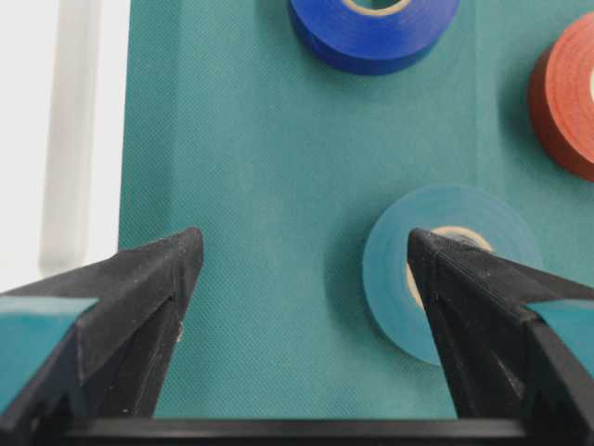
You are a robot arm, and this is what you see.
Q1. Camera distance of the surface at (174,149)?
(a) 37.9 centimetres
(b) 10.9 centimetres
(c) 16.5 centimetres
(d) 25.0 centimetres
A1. (d)

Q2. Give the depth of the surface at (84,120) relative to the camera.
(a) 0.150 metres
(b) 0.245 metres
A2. (b)

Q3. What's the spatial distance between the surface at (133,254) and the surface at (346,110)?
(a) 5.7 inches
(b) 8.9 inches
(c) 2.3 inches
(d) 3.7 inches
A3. (a)

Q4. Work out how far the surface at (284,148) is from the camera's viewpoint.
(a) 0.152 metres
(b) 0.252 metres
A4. (b)

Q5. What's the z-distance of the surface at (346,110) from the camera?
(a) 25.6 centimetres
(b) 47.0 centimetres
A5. (a)

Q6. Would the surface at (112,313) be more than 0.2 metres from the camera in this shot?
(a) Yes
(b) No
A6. (b)

